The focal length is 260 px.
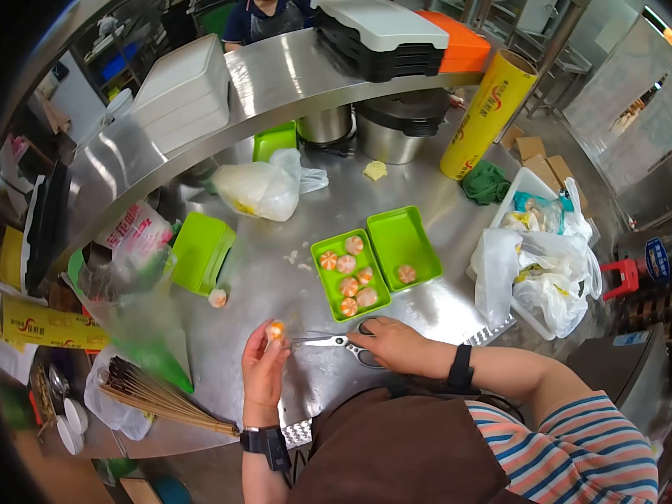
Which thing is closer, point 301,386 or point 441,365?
point 441,365

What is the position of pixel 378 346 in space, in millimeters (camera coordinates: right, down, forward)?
(69, 156, 403)

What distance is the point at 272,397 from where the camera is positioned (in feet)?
1.159

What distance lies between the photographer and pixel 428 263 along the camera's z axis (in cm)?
51.8

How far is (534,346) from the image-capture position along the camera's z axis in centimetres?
112.7

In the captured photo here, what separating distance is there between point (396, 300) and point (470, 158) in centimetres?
37.5

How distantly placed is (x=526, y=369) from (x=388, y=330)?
0.235 m

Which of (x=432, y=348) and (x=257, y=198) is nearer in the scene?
(x=432, y=348)

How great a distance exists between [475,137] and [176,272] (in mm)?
709

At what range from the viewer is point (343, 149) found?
0.692 meters

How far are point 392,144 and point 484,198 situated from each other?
272 mm

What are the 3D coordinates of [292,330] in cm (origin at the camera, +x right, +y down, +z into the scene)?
(-9.1, 15.9, 51.1)

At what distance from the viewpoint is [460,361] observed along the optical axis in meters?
0.319

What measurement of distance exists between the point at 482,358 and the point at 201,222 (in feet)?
1.884

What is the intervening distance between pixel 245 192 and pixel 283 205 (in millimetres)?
86

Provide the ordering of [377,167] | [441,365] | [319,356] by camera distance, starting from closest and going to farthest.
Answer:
[441,365] → [319,356] → [377,167]

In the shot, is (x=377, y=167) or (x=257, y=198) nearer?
(x=257, y=198)

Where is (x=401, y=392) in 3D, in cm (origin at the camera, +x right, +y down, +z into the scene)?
(9.1, 20.4, 32.7)

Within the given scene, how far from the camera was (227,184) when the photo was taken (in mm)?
507

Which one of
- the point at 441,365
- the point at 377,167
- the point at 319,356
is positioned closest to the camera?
the point at 441,365

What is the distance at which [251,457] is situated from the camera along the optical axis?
281 mm

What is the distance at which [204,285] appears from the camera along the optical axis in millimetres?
498

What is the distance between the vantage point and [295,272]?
0.542 meters
